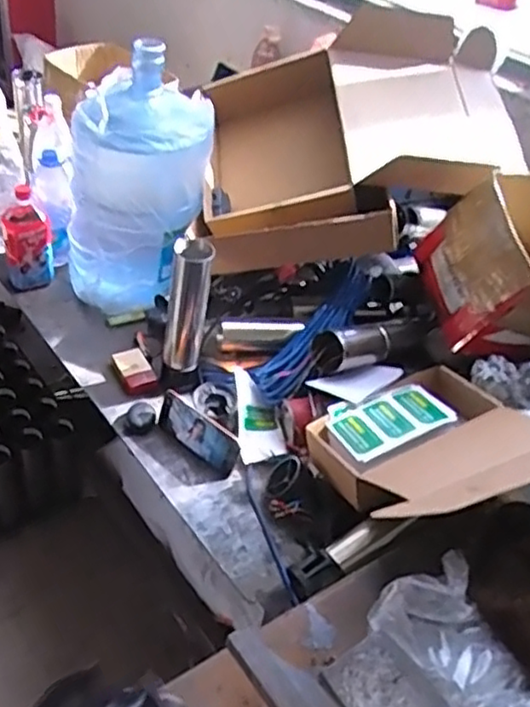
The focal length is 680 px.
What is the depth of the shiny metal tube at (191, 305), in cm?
114.8
